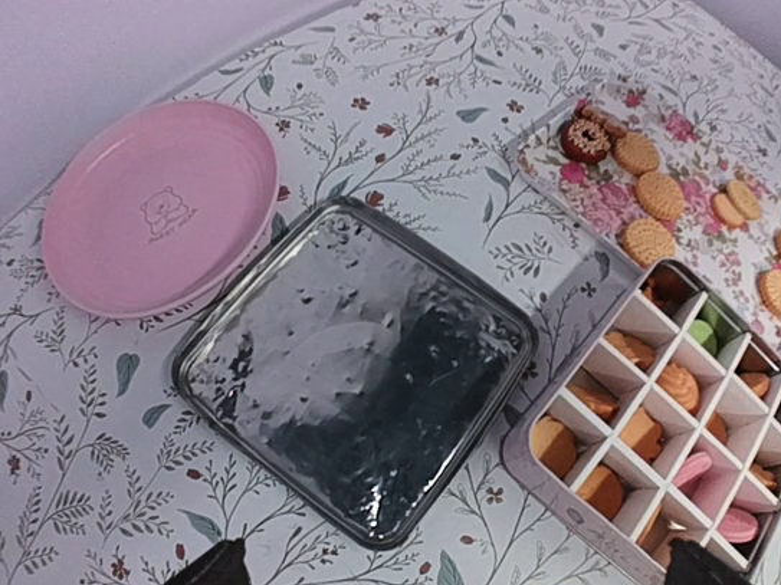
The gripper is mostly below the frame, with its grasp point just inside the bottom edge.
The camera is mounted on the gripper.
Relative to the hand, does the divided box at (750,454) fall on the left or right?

right

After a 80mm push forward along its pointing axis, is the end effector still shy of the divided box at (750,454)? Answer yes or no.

yes

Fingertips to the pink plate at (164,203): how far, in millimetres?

roughly 355mm

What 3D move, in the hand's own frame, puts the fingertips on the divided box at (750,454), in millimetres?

right: 192mm, then down: 108mm, then forward: 151mm

